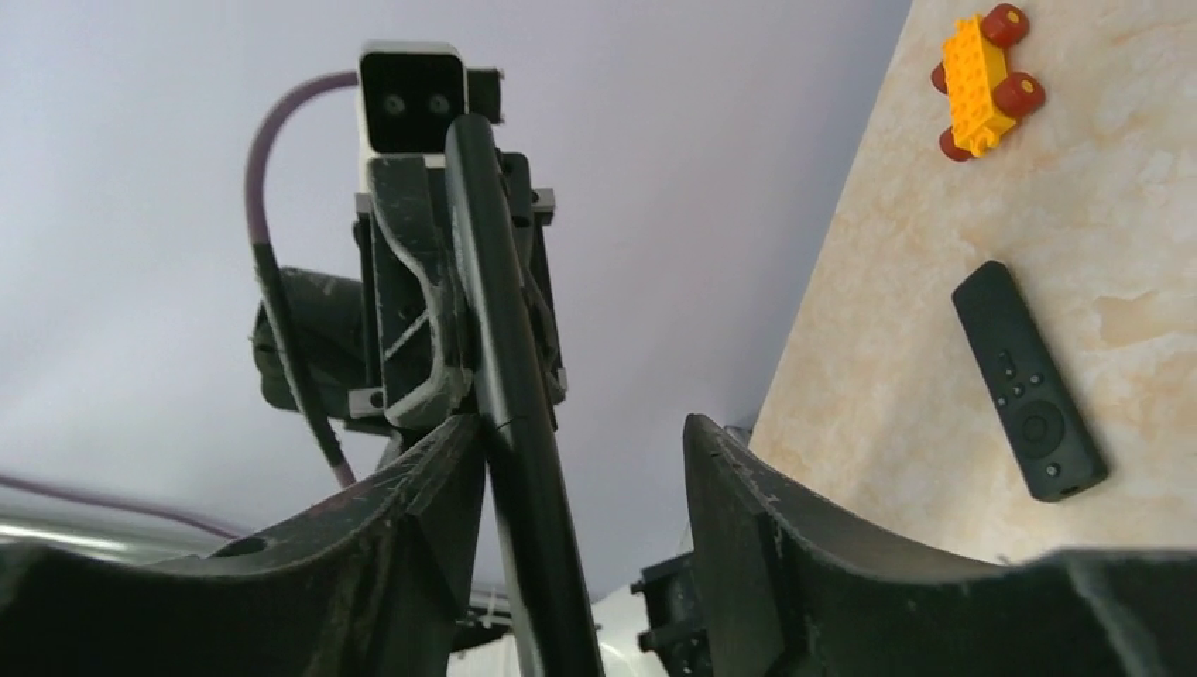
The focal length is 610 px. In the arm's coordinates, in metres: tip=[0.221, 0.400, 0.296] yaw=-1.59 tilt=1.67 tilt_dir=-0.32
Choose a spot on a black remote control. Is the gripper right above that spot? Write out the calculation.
Black remote control: pixel (1053, 444)
Spot straight below the gripper: (582, 426)
Offset right in the picture ≈ -0.030 m, ignoring height (the point only appears right of the landing spot because of the viewpoint)
Offset up in the picture ≈ 0.123 m, ignoring height (the point only appears below the landing spot because of the viewpoint)
Picture right, in the arm's axes = (cos(yaw), sin(yaw)) = (cos(-1.59), sin(-1.59)) = (-0.019, -1.000)
Picture up, in the arm's axes = (-sin(yaw), cos(yaw)) = (1.000, -0.019)
Move = offset right × picture right + offset up × picture up = -0.030 × (-0.019, -1.000) + 0.123 × (1.000, -0.019) = (0.124, 0.028) m
Target = tip + move = (0.221, 0.400) + (0.124, 0.028) = (0.345, 0.428) m
Length of the move = √(0.124² + 0.028²) = 0.127 m
Lined up (within 0.02 m)? 0.127 ≥ 0.02, so no
